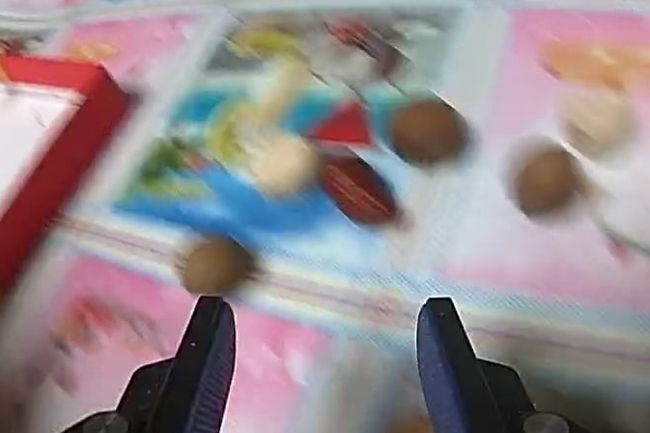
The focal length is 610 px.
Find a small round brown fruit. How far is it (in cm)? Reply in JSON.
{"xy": [214, 265], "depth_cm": 17.8}
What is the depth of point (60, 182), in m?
0.246
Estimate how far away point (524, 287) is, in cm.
15.9
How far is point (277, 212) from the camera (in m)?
0.207
